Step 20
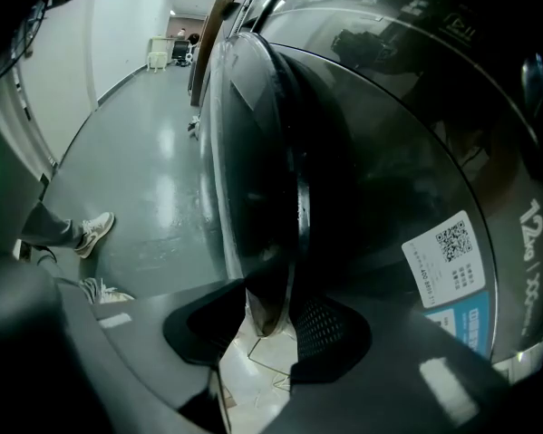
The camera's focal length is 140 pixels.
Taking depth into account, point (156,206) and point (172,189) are 5.6 in apart.
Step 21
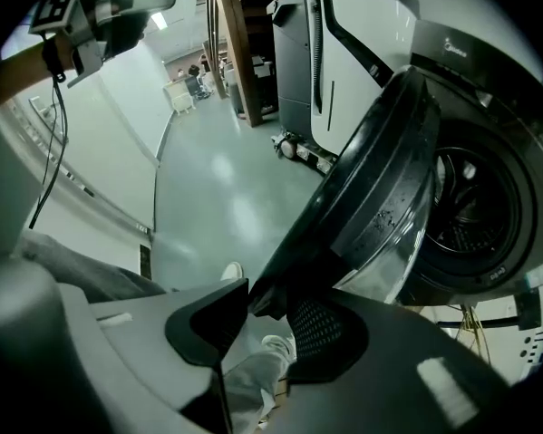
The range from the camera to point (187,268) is 27.8 in.
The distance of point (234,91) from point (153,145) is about 46.6 in.
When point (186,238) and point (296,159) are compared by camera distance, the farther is point (296,159).
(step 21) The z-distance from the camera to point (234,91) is 46.1 in.
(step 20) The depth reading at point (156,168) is 27.2 in.
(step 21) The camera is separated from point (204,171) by 43.3 in.
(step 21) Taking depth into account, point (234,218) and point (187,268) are 16.1 in apart.
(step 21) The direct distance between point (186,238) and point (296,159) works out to 38.9 in.
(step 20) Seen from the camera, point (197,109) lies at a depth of 44.8 in.
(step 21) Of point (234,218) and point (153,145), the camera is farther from point (153,145).
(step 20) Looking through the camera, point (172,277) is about 19.7 in away.
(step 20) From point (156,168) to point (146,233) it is 17.6 in.
